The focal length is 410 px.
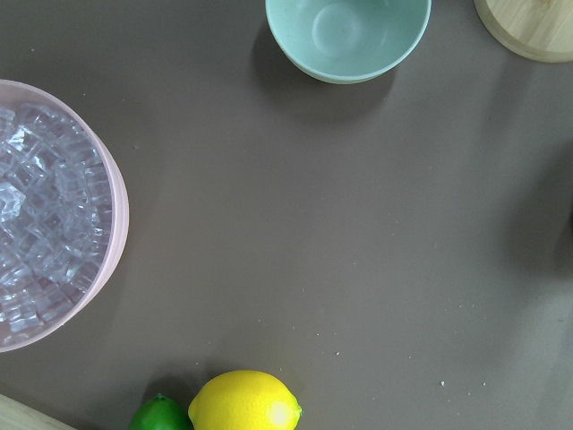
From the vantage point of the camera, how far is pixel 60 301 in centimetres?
33.8

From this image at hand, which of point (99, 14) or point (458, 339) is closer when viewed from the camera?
point (458, 339)

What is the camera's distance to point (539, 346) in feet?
1.231

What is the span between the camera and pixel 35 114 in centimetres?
33.0

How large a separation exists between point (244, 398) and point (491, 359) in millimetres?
225

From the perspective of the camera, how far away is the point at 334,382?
380mm

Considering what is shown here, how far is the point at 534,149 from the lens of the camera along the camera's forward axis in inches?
15.12

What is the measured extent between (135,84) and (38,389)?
304 mm

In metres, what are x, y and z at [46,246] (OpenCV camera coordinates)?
(-0.200, 0.027, 0.342)

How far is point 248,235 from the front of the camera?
0.390 m

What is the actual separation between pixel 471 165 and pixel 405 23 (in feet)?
0.461

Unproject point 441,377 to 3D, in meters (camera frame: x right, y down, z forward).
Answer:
(0.140, 0.149, 0.377)

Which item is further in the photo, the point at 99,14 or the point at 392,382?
the point at 99,14

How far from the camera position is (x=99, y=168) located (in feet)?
1.057

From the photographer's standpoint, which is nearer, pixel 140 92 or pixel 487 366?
pixel 487 366

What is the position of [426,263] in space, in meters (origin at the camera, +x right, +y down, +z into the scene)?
(0.128, 0.046, 0.382)

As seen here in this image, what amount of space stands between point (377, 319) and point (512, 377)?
0.433 feet

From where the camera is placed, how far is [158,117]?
399mm

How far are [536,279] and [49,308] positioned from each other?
424 mm

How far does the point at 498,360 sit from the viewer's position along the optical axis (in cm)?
37.6

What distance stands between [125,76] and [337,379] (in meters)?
0.351
